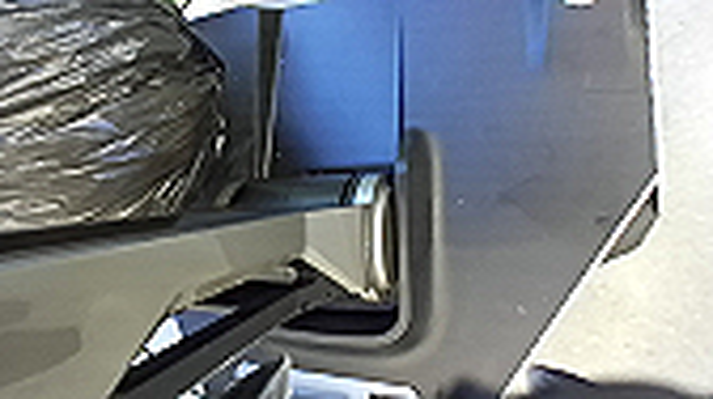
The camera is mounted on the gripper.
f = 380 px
camera depth of the spot at pixel (70, 265)	13 cm
depth at the spot at pixel (693, 235)	55 cm
shallower of the spot at pixel (659, 328) and the spot at pixel (167, 282)	the spot at pixel (167, 282)
the spot at pixel (70, 265) to the spot at pixel (167, 282) straight line	4 cm
range to the spot at pixel (116, 307)	15 cm
